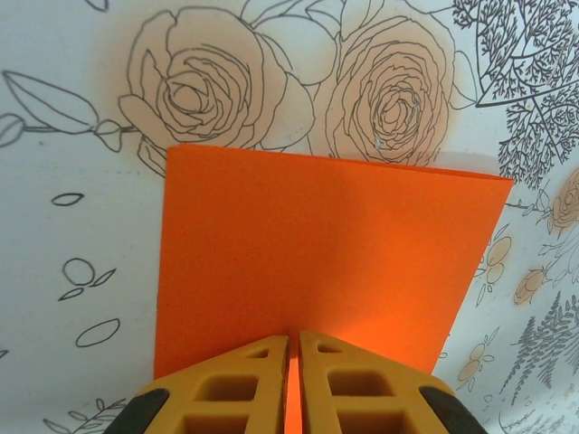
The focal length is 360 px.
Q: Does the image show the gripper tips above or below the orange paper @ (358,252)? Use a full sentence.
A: The gripper tips appear below the orange paper @ (358,252) in the image.
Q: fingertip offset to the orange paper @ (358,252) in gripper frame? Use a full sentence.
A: Measured from the fingertips in the gripper frame, the orange paper lies 0.7 inches right, 1.0 inches up and 0.3 inches forward.
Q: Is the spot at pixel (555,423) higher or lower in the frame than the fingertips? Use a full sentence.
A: The spot at pixel (555,423) is lower in the frame.
